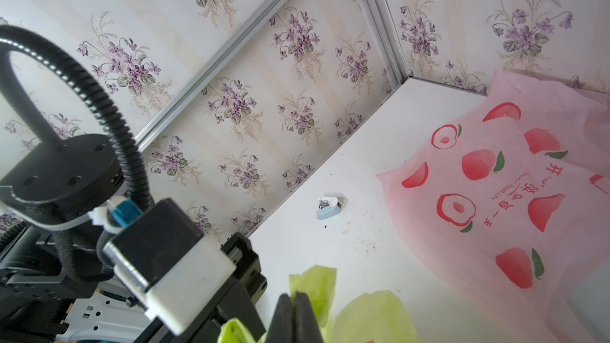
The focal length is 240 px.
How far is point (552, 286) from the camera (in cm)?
32.1
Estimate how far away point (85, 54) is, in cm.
47.6
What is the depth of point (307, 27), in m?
0.612
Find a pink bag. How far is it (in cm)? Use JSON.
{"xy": [509, 196], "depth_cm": 39.7}
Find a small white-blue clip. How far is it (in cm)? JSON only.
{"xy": [328, 203], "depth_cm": 59.9}
